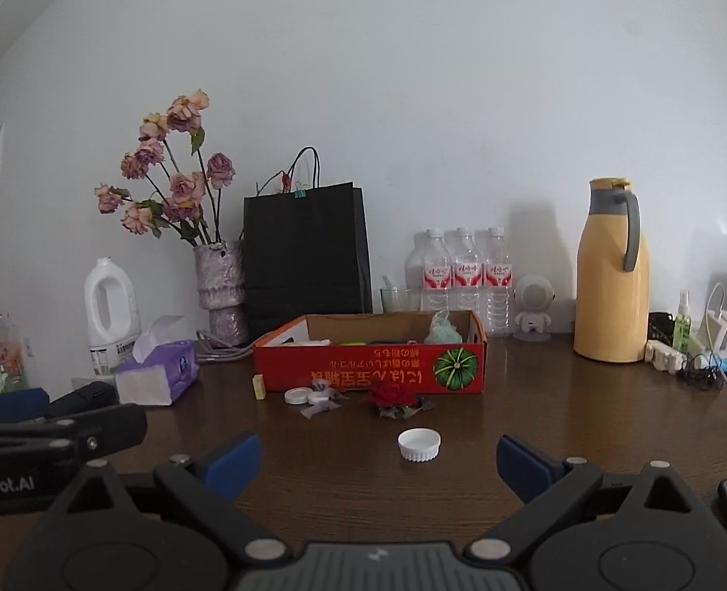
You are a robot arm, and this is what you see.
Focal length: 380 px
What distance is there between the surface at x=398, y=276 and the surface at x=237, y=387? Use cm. Around 42.1 cm
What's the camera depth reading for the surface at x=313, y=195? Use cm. Around 74.0 cm
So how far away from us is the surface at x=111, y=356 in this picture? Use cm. Around 56.6 cm
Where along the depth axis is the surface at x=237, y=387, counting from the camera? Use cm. Around 56.5 cm
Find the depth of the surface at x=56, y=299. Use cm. Around 111.8 cm
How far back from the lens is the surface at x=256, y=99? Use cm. Around 83.6 cm
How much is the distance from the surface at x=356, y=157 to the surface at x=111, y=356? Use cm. Around 63.2 cm
